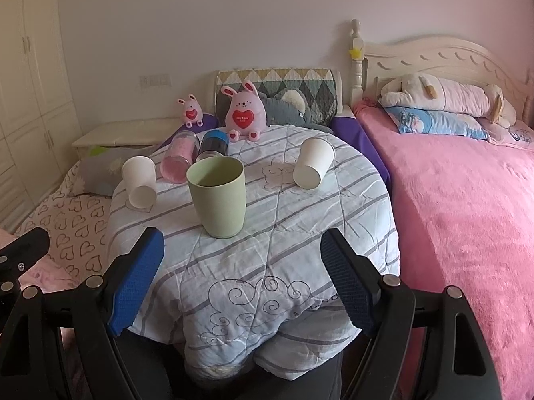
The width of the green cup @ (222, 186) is 3in.
